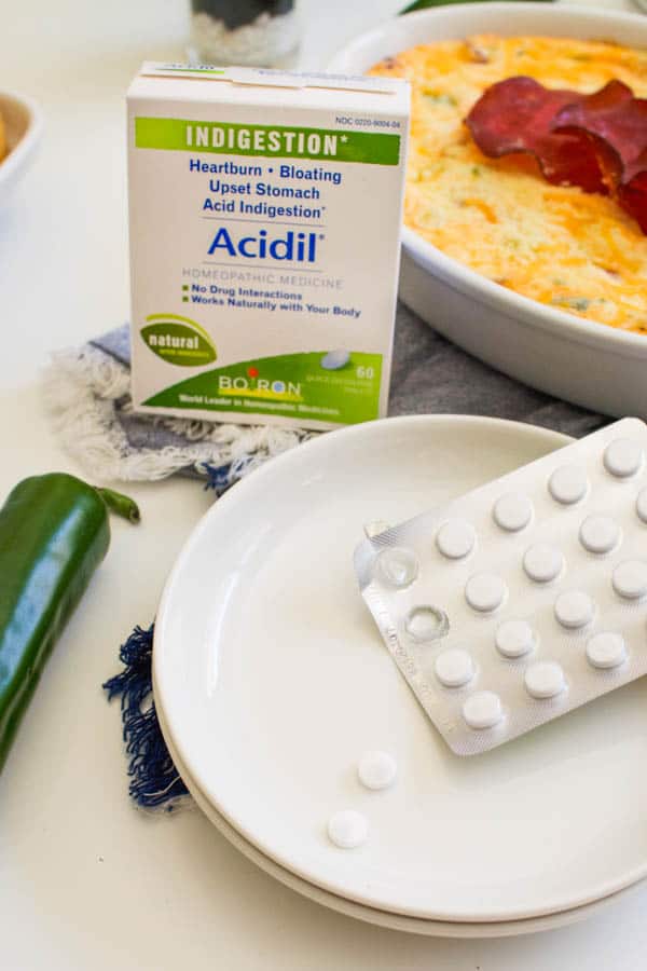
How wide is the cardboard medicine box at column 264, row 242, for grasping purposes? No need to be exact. 0.08 meters
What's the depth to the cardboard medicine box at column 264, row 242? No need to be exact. 0.55 meters
